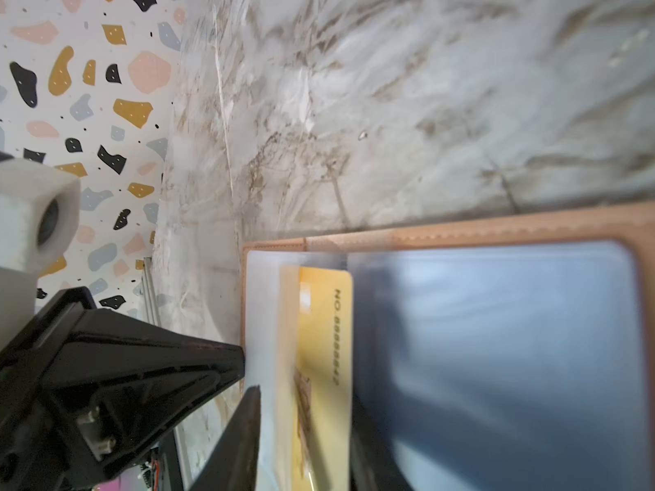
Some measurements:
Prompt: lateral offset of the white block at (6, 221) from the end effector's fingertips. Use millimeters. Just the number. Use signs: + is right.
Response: -84

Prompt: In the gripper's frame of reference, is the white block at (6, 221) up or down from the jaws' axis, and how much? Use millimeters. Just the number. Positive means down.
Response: -58

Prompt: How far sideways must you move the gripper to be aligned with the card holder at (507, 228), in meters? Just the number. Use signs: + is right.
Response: 0.048

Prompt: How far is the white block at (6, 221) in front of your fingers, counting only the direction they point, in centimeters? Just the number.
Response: 0.9

